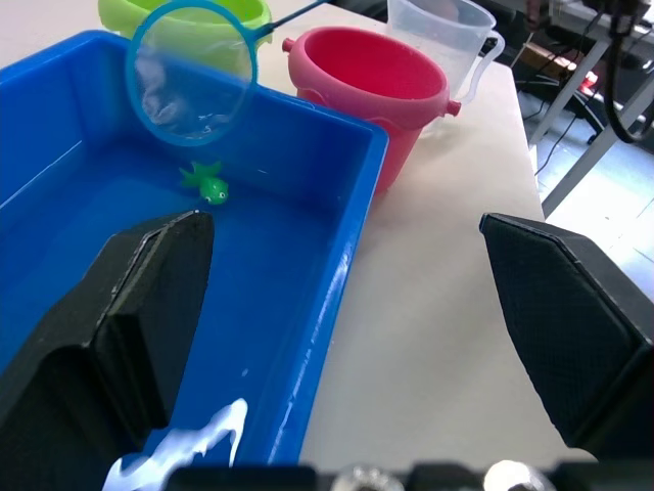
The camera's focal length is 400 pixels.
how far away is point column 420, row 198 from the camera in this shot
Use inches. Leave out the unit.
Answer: 13.4
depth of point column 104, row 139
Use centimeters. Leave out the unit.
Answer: 25.8
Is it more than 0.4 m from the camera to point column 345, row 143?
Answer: no
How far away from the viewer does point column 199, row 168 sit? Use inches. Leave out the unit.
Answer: 10.0
